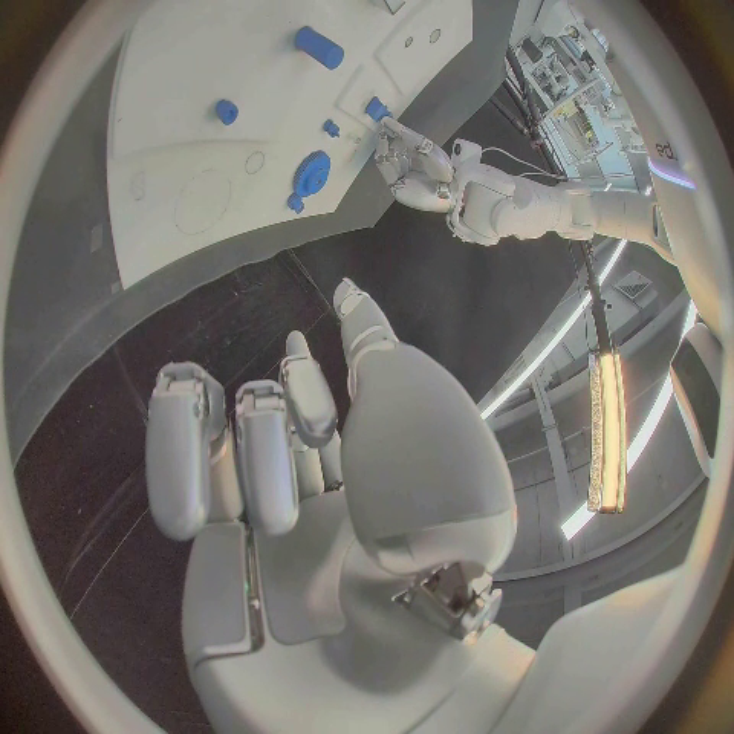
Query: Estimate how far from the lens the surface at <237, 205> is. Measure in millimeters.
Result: Maybe 188 mm.
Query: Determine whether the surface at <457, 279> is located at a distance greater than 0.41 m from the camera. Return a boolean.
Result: true
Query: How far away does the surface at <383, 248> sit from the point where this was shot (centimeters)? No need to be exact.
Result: 82 cm or so.
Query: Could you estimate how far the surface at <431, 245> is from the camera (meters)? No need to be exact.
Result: Around 0.75 m.
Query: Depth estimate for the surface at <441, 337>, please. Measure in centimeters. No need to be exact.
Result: Maybe 91 cm.
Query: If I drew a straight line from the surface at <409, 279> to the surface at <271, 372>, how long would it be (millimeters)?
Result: Straight line: 638 mm.
